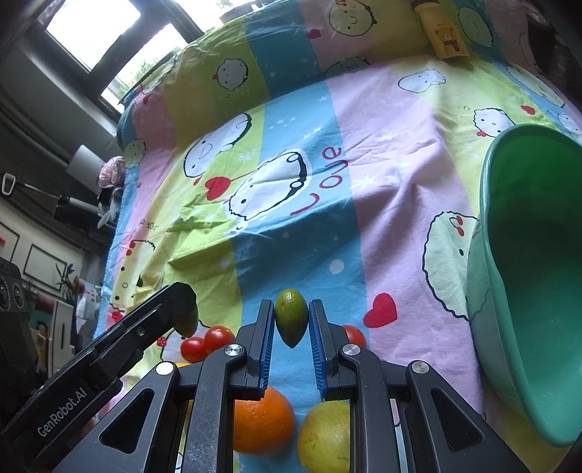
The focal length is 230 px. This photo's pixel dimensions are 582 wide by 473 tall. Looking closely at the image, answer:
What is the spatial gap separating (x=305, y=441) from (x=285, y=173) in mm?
243

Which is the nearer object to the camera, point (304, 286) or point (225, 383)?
point (225, 383)

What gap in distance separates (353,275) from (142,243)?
0.36 m

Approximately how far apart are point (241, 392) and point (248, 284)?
0.489 feet

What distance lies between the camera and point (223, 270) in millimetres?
219

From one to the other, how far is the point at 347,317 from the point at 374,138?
7.35 inches

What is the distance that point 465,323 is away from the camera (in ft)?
0.32

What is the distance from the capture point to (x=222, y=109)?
42.6cm

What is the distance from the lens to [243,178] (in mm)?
295

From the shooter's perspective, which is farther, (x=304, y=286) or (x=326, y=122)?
(x=326, y=122)

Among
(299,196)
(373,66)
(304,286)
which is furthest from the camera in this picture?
(373,66)

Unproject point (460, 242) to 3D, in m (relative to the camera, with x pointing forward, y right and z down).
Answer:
(0.135, 0.125, 0.003)

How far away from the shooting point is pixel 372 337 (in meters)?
0.14

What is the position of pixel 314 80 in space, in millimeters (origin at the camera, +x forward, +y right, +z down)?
(357, 44, -294)

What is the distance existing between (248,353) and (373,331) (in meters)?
0.10

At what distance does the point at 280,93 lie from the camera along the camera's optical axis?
1.254 ft

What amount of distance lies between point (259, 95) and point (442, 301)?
18.52 inches

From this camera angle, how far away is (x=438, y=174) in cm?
16.0

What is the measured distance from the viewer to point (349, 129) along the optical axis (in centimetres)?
24.5

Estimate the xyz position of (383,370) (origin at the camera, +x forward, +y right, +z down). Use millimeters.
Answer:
(67, 33, 47)

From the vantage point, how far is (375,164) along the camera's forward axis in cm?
19.6

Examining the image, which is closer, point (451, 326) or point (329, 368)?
point (329, 368)

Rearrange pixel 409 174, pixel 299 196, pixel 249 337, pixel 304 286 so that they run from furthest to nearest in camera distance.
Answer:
pixel 299 196, pixel 304 286, pixel 409 174, pixel 249 337
